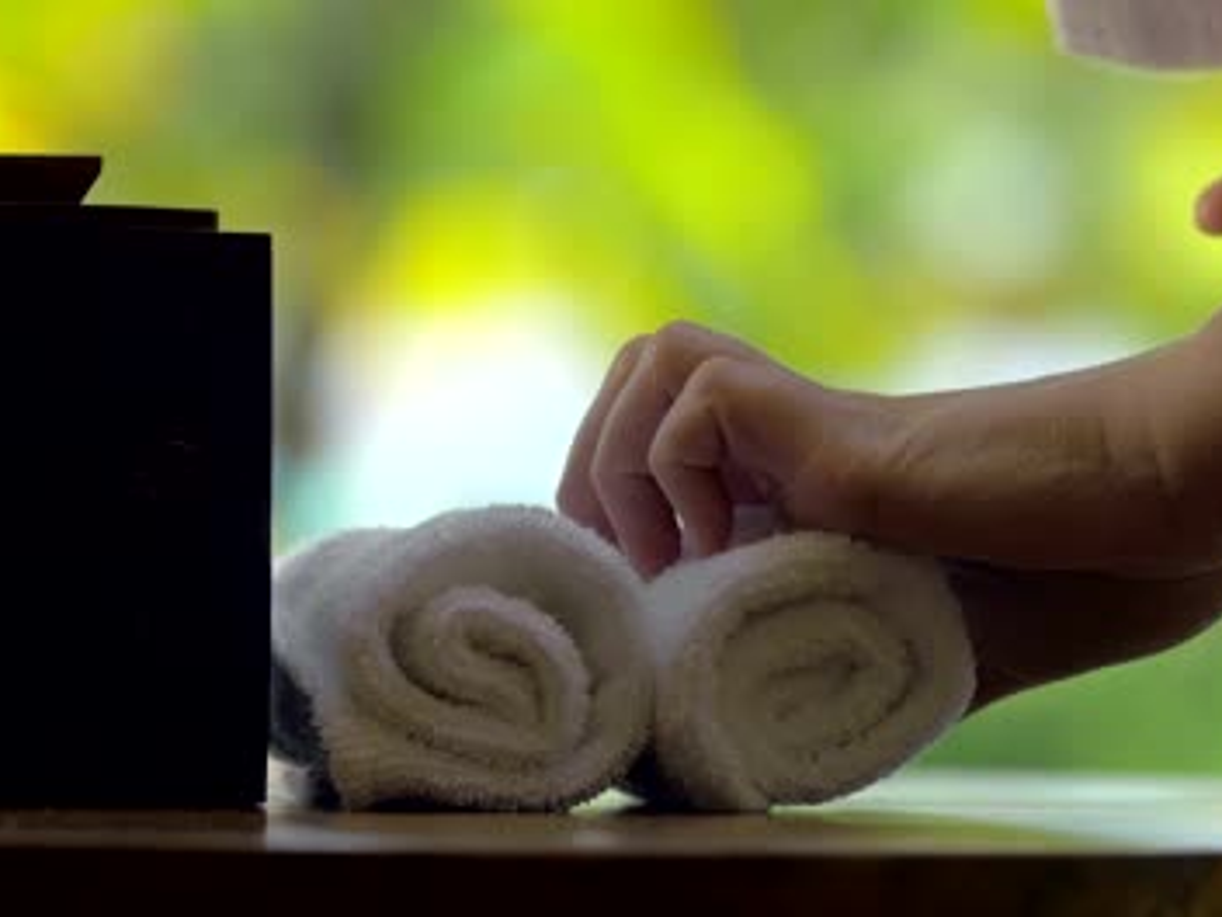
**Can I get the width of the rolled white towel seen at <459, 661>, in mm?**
85 millimetres

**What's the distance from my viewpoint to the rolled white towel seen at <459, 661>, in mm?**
1033 millimetres

